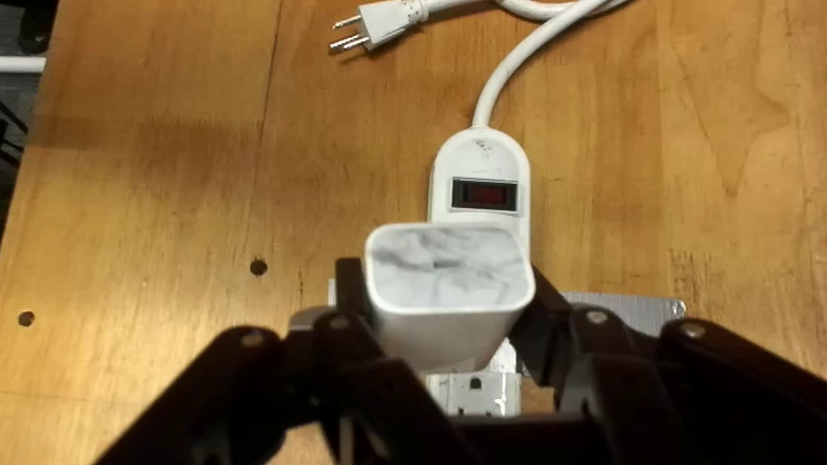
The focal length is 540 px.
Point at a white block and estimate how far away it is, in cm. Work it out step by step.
Pixel: (447, 268)
Opposite edges: (368, 299), (533, 294)
Apparent size = sqrt((533 - 368)**2 + (299 - 294)**2) = 165 px
True size ~ 4.3 cm
Distance from the camera = focal length * true size / apparent size = 540 * 4.3 / 165 = 14.1 cm
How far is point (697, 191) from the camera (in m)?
0.30
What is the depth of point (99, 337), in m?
0.30
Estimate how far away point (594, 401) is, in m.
0.09
